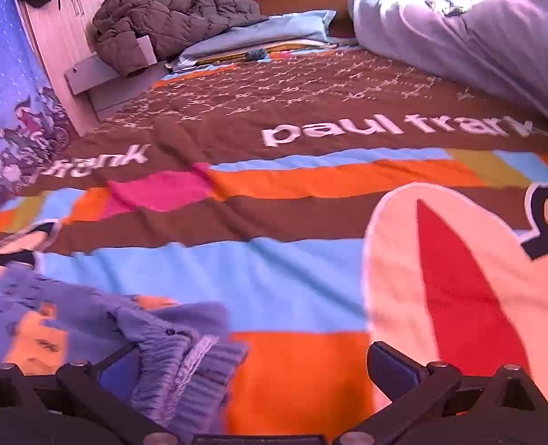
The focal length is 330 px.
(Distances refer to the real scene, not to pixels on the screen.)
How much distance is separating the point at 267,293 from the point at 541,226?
230 millimetres

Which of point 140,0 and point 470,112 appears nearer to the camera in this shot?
point 470,112

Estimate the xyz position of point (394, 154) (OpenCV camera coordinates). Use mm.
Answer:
(129, -76, 341)

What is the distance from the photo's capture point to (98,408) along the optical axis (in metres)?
0.058

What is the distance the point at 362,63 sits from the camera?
2.575 ft

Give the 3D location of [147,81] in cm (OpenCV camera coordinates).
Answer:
(-51.6, -60.5, 124.6)

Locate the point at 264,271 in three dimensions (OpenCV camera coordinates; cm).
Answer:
(-0.6, 3.3, 22.6)

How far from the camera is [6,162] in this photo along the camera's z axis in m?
0.784

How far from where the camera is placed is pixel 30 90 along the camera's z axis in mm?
861

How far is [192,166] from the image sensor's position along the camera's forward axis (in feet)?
1.293

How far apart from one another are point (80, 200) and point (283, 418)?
383 millimetres

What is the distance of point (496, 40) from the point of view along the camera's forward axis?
1.321ft

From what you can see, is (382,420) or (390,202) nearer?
(382,420)

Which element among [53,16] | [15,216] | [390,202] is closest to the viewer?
[390,202]

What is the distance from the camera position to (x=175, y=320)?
167mm

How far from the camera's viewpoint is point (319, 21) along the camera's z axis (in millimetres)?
1252

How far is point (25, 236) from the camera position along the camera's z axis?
0.335 meters

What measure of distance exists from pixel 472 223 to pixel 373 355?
0.554ft

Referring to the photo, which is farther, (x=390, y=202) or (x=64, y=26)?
(x=64, y=26)

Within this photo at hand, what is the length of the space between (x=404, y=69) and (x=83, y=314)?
772 mm

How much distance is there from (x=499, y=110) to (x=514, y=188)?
25.6 centimetres

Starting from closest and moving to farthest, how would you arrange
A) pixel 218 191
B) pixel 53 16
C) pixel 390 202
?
pixel 390 202, pixel 218 191, pixel 53 16

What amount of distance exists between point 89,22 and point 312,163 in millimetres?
1704
